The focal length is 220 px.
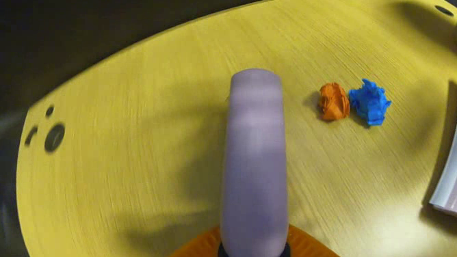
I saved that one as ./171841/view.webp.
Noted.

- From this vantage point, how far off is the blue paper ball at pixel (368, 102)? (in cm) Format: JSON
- {"answer_cm": 16.4}
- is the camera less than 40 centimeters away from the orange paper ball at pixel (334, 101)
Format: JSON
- {"answer": true}
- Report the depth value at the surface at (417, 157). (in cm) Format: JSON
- {"answer_cm": 14.4}
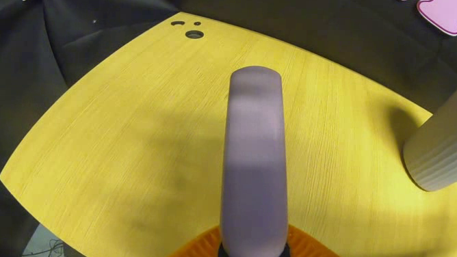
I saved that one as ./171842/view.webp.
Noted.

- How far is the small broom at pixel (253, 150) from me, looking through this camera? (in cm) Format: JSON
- {"answer_cm": 11.6}
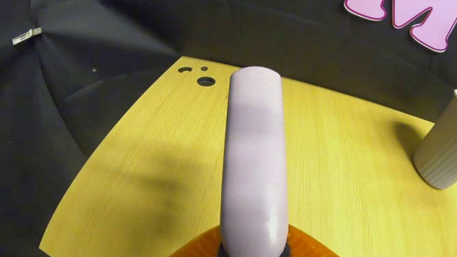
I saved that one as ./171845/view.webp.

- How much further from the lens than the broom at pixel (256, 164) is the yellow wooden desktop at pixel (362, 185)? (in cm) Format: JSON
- {"answer_cm": 27.5}
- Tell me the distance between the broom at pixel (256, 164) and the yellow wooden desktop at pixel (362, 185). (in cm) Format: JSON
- {"answer_cm": 40.0}
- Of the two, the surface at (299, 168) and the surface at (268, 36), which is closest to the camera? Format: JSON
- {"answer": "surface at (299, 168)"}
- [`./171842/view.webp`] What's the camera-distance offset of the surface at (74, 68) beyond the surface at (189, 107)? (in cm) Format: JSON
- {"answer_cm": 18.2}
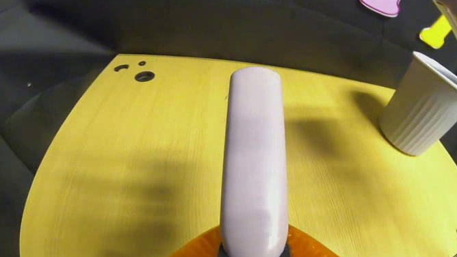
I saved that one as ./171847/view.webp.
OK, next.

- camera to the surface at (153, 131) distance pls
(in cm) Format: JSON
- {"answer_cm": 39.0}
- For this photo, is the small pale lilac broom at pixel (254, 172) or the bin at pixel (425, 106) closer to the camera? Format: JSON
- {"answer": "small pale lilac broom"}
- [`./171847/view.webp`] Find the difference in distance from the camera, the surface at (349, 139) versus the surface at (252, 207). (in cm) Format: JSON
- {"answer_cm": 34.4}
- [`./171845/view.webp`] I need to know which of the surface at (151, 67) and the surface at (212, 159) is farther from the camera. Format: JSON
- {"answer": "surface at (151, 67)"}
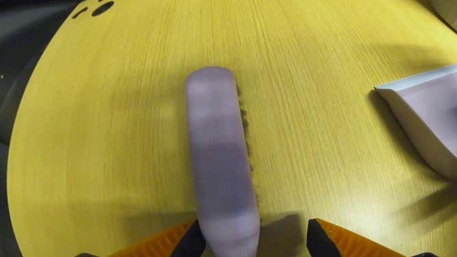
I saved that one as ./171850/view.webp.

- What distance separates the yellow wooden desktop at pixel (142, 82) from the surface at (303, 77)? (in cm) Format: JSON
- {"answer_cm": 16.6}
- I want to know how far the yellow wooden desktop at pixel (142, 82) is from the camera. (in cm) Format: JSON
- {"answer_cm": 21.9}
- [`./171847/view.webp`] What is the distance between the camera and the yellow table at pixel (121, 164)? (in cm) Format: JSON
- {"answer_cm": 32.8}
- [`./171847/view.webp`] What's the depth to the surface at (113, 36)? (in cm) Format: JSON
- {"answer_cm": 51.0}
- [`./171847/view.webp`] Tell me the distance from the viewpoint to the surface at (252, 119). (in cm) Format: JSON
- {"answer_cm": 12.4}
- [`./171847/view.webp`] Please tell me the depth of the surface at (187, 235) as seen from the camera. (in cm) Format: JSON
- {"answer_cm": 25.9}
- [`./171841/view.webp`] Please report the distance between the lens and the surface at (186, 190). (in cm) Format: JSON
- {"answer_cm": 18.0}
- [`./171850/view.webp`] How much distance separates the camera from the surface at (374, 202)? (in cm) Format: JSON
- {"answer_cm": 13.9}
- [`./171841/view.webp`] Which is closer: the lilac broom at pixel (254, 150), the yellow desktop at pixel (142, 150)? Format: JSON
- {"answer": "lilac broom"}
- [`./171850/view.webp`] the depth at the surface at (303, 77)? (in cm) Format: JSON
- {"answer_cm": 19.3}
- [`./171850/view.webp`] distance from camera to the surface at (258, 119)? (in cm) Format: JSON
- {"answer_cm": 18.3}
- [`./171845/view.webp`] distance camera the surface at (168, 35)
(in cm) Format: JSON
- {"answer_cm": 60.5}
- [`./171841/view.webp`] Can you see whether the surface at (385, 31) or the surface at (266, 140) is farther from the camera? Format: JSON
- {"answer": "surface at (385, 31)"}
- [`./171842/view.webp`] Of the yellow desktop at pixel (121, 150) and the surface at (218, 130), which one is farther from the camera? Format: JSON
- {"answer": "surface at (218, 130)"}
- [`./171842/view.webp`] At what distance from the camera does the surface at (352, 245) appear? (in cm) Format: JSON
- {"answer_cm": 27.2}
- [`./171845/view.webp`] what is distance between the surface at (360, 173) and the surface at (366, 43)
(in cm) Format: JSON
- {"answer_cm": 38.2}
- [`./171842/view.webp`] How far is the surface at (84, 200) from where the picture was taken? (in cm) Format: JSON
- {"answer_cm": 26.4}
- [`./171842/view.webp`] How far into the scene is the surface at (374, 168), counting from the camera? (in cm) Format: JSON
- {"answer_cm": 37.2}
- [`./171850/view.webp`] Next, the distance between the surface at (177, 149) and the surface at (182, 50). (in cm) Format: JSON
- {"answer_cm": 12.8}
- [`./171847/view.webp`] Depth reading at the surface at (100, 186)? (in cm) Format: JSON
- {"answer_cm": 29.1}
